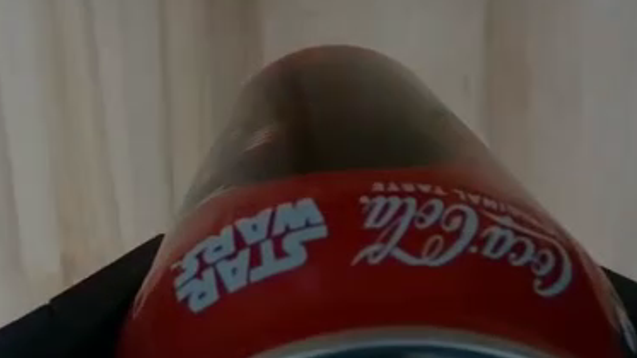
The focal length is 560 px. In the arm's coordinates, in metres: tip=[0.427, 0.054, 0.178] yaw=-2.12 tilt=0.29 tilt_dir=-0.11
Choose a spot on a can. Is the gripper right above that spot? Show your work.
Can: pixel (378, 326)
Spot straight below the gripper: (346, 265)
Error right in the image ~ 0.005 m
Error up in the image ~ 0.008 m (measured parallel to the ground, though from here the point appears below the landing spot)
Image right, in the arm's axes = (cos(yaw), sin(yaw)) = (cos(-2.12), sin(-2.12)) = (-0.522, -0.853)
Image up, in the arm's axes = (-sin(yaw), cos(yaw)) = (0.853, -0.522)
Move = error right * image right + error up * image up = 0.005 * (-0.522, -0.853) + 0.008 * (0.853, -0.522) = (0.004, -0.008) m
New position = tip + move = (0.427, 0.054) + (0.004, -0.008) = (0.431, 0.046) m
Distance to move = sqrt(0.004**2 + (-0.008)**2) = 0.009 m
Lined up (within 0.02 m)? 0.009 < 0.02, so yes
